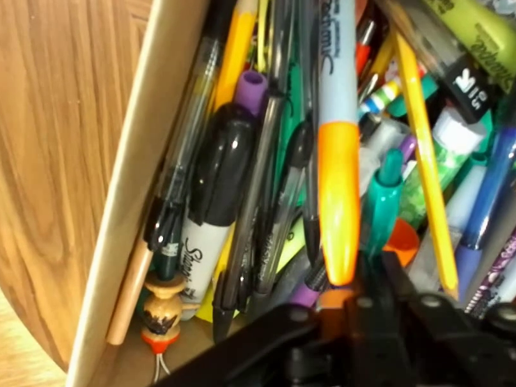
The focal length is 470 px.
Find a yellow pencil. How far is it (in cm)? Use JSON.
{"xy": [427, 160], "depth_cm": 17.8}
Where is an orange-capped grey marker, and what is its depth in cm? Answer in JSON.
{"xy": [338, 198], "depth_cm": 14.5}
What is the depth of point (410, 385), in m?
0.089
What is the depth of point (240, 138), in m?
0.163
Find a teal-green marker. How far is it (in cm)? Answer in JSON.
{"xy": [382, 208], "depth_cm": 15.9}
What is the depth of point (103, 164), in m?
0.242
